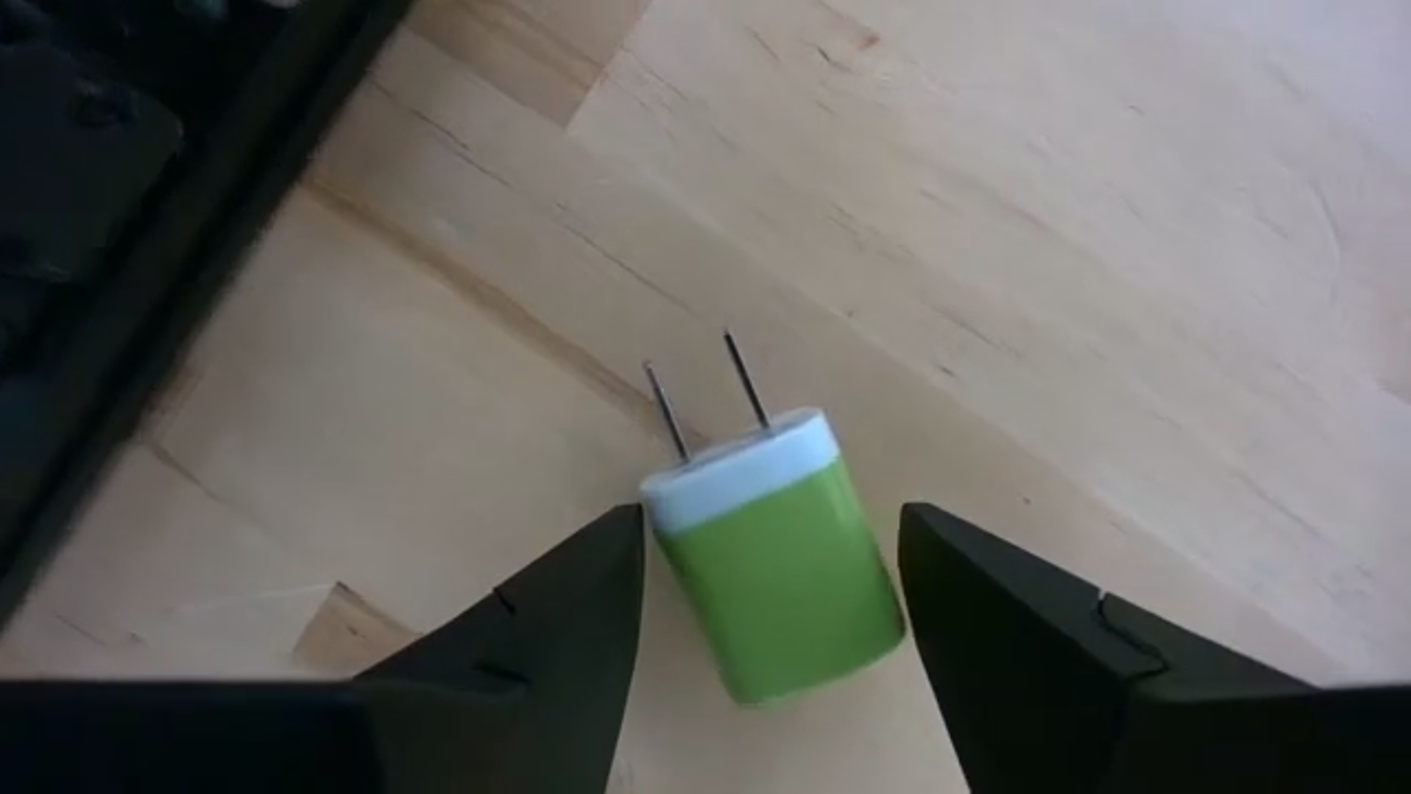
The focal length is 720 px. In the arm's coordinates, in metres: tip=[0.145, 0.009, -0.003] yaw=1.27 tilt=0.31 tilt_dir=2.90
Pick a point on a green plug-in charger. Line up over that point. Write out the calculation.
Green plug-in charger: at (766, 539)
Where the gripper would land: (777, 528)
Gap right in the picture: about -0.003 m
Gap up in the picture: about 0.002 m
Picture right, in the arm's axes = (cos(yaw), sin(yaw)) = (cos(1.27), sin(1.27)) = (0.296, 0.955)
Picture up, in the arm's axes = (-sin(yaw), cos(yaw)) = (-0.955, 0.296)
Move = gap right * picture right + gap up * picture up = -0.003 * (0.296, 0.955) + 0.002 * (-0.955, 0.296) = (-0.003, -0.002) m
Goal = tip + move = (0.145, 0.009) + (-0.003, -0.002) = (0.142, 0.007) m
Distance to move = sqrt((-0.003)^2 + (-0.002)^2) = 0.004 m
Lined up to begin with (within 0.02 m)? 0.004 < 0.02, so yes
